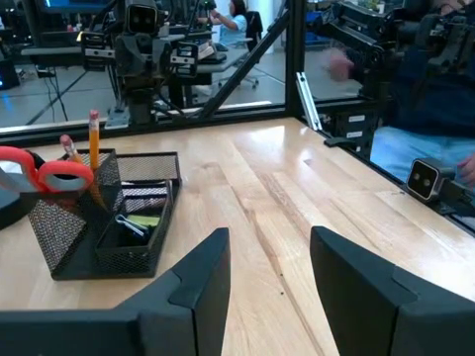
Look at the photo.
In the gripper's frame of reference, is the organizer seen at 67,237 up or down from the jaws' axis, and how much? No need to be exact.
down 0.11 m
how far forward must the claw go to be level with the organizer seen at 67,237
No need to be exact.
0.19 m
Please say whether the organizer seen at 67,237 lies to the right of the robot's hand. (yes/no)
no
